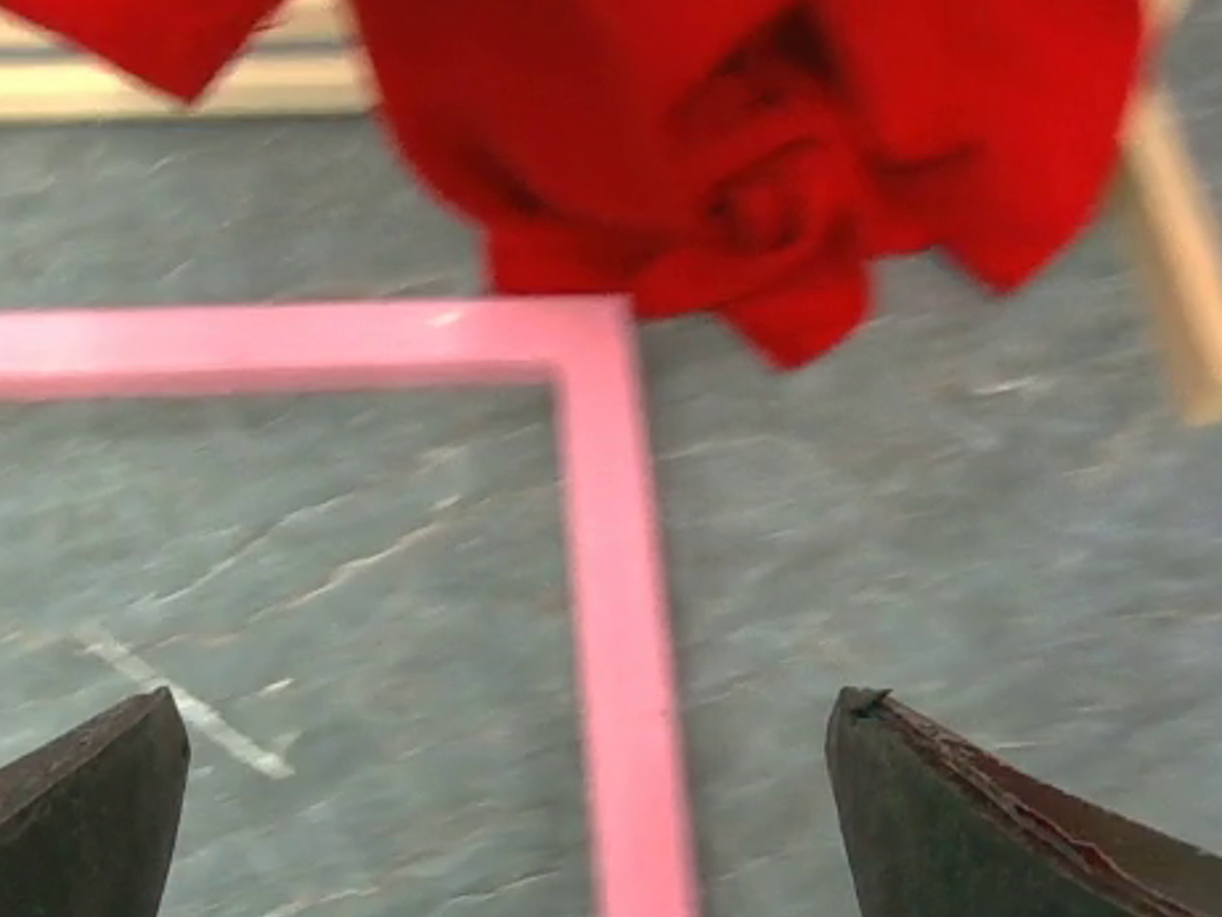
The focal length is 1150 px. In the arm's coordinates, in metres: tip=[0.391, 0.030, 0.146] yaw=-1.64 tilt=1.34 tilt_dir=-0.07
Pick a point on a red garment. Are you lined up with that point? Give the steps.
Red garment: pixel (724, 107)
Going straight down, the gripper lands at: (499, 911)
Error right in the image ≈ 0.059 m
Error up in the image ≈ 0.205 m
Image right, in the arm's axes = (cos(yaw), sin(yaw)) = (cos(-1.64), sin(-1.64)) = (-0.069, -0.998)
Image up, in the arm's axes = (-sin(yaw), cos(yaw)) = (0.998, -0.069)
Move = error right · image right + error up · image up = 0.059 · (-0.069, -0.998) + 0.205 · (0.998, -0.069) = (0.201, -0.073) m
New position = tip + move = (0.391, 0.030) + (0.201, -0.073) = (0.592, -0.043) m
Length of the move = √(0.201² + (-0.073)²) = 0.214 m
Lined up (within 0.02 m)? 0.214 ≥ 0.02, so no
